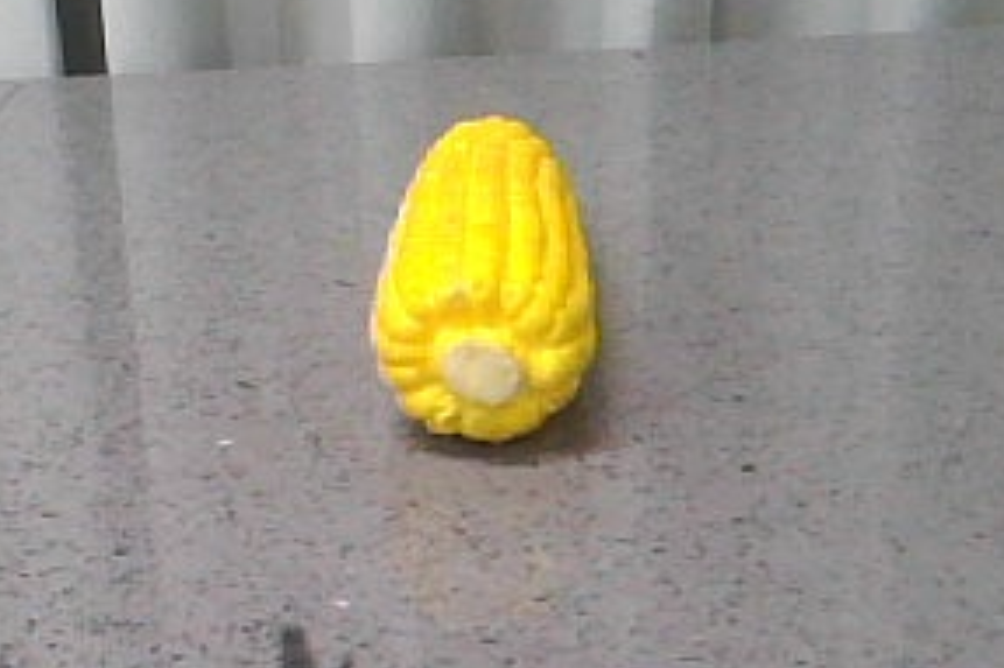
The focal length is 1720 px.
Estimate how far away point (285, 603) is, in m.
0.34
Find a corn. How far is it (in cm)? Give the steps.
Pixel: (484, 281)
Edges: (379, 279), (596, 279)
Span in pixels = 596 - 379 = 217 px
Actual span ≈ 5.0 cm
Depth = focal length × actual span / span in pixels = 1720 × 5.0 / 217 = 39.6 cm
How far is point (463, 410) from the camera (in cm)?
38.0
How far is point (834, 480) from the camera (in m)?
0.37
